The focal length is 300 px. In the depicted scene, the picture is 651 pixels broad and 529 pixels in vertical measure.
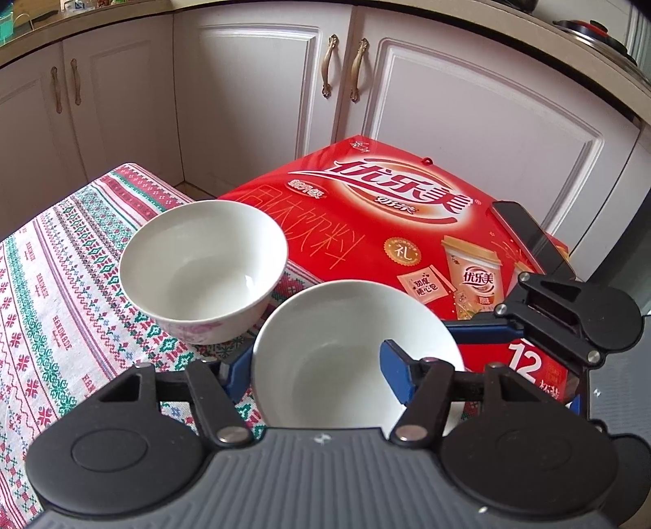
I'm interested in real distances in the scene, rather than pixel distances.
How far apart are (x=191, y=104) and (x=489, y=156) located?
0.885m

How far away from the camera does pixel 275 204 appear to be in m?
0.326

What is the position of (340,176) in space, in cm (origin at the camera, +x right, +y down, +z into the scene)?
(2.4, -12.7, 38.5)

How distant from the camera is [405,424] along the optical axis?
0.064 meters

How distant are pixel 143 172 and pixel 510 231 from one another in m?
0.507

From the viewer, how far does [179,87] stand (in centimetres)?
79.7

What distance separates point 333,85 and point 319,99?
51 mm

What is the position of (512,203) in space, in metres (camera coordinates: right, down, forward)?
(0.305, -0.112, 0.408)

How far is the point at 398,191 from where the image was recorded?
0.383 m

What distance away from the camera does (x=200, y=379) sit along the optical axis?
8.3 centimetres

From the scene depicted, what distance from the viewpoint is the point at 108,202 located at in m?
0.288

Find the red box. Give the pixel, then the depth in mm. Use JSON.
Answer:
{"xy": [366, 211], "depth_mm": 341}

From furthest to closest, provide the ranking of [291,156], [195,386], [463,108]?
[291,156] > [463,108] > [195,386]

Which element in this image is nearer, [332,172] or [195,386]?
[195,386]

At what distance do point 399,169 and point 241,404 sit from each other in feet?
1.266

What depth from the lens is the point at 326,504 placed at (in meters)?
0.041

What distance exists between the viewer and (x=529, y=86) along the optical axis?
1.176 feet

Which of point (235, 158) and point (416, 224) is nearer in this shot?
point (416, 224)

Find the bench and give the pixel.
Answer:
(49, 284)
